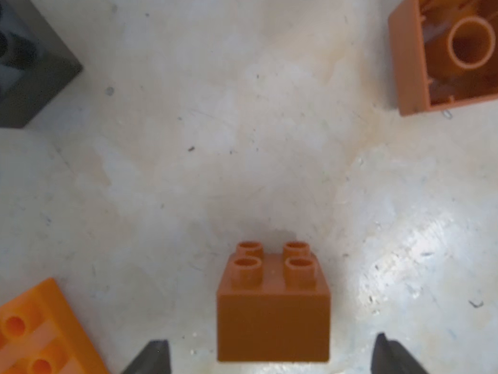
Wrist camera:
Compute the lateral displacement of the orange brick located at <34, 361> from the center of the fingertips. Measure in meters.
It's 0.075 m to the left.
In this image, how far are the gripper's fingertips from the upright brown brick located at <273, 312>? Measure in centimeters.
About 2.2 cm from the upright brown brick located at <273, 312>.
